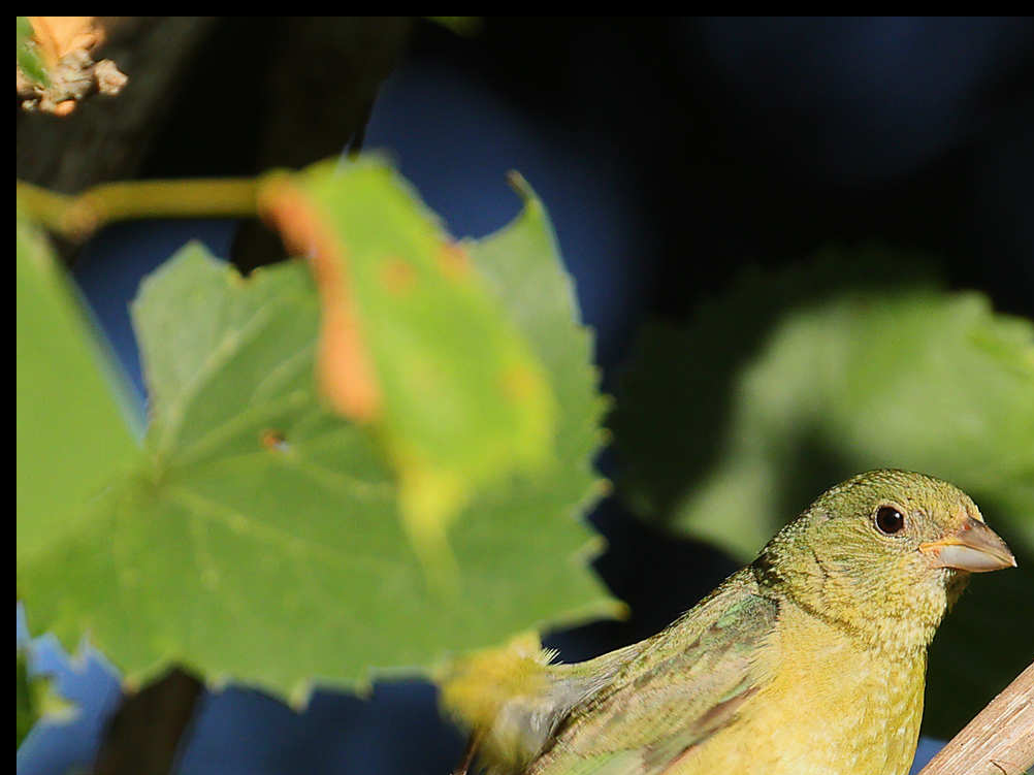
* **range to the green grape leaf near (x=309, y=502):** 26.4 centimeters.
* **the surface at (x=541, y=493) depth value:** 26.3 centimeters.
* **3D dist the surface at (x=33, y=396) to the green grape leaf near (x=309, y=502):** 4.1 centimeters.
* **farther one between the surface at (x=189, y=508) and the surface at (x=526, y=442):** The surface at (x=189, y=508).
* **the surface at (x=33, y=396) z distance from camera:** 23.3 centimeters.
